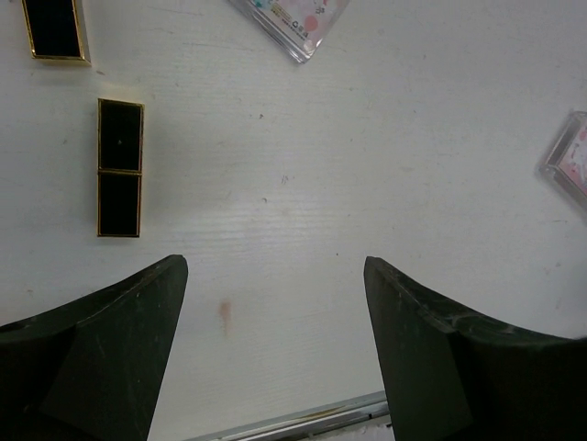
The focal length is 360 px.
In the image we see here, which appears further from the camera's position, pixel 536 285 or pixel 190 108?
pixel 536 285

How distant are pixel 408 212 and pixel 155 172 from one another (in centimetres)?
19.7

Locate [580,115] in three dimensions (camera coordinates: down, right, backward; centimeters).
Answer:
(-9.9, 26.8, -32.6)

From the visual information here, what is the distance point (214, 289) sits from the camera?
255mm

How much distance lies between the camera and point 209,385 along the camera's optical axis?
275 mm

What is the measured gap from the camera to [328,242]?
277 mm

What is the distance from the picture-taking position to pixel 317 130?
0.250 meters

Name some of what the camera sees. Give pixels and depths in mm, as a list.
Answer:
- black-gold lipstick [120,168]: 194 mm

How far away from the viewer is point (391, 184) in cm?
28.3

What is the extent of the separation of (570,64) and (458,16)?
0.437 ft

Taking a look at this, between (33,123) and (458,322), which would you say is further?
(33,123)

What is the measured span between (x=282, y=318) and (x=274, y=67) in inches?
7.13

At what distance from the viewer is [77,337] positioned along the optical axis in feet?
0.244

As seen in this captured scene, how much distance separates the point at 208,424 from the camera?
28.4 cm

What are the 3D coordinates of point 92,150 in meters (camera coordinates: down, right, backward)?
(-0.043, -0.112, -0.206)

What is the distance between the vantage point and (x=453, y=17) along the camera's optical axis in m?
0.264

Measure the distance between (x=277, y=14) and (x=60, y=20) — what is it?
4.43 inches

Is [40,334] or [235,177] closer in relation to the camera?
[40,334]
